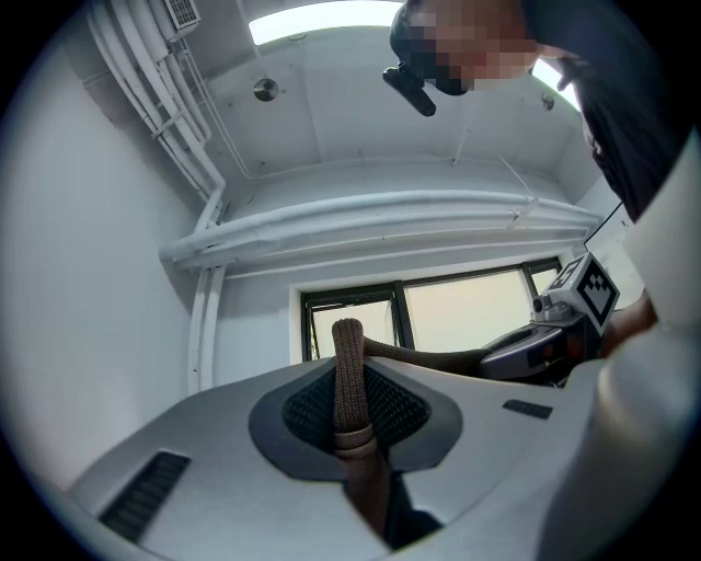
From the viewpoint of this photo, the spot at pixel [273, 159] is 1.71 m away.
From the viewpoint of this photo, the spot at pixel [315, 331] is 1.66 m away.
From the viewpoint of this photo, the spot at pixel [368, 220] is 1.09 m away.
